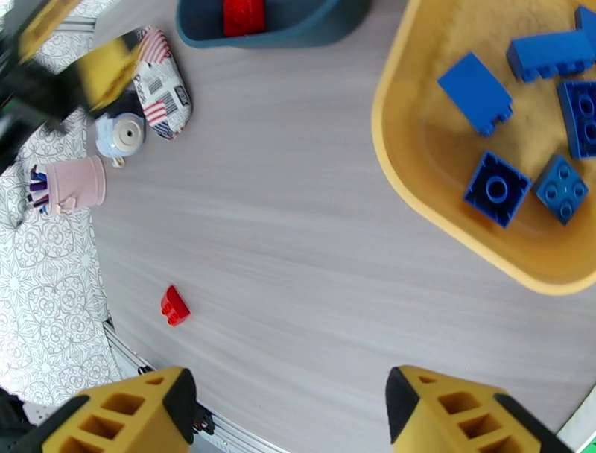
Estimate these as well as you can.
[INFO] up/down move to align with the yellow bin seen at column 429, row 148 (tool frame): 4.5 cm up
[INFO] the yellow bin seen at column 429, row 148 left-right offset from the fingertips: 8.7 cm to the right
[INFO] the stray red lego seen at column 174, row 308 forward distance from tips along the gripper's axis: 23.7 cm
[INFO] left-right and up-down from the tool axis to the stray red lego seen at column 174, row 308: 16.3 cm to the left; 18.5 cm down
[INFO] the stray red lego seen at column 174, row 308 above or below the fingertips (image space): above
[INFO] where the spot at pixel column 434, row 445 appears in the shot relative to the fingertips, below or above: below
